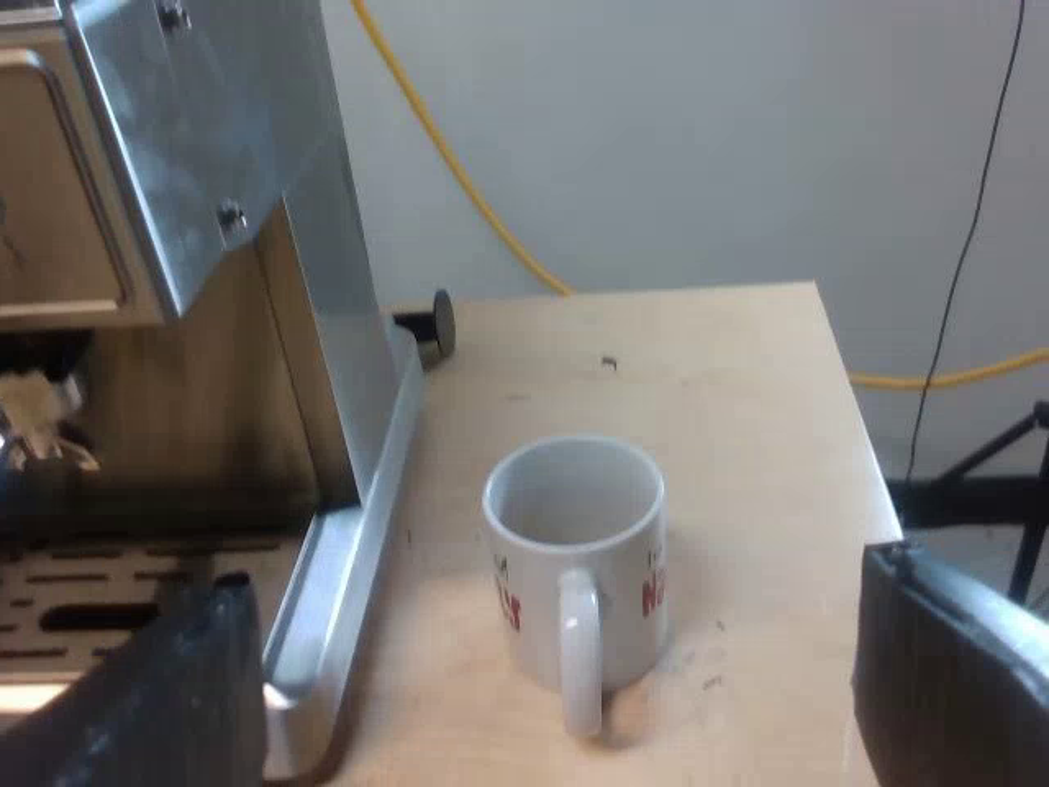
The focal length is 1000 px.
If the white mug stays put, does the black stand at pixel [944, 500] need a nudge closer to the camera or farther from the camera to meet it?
closer
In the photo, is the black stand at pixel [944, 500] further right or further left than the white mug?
right
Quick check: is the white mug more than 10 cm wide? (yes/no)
no
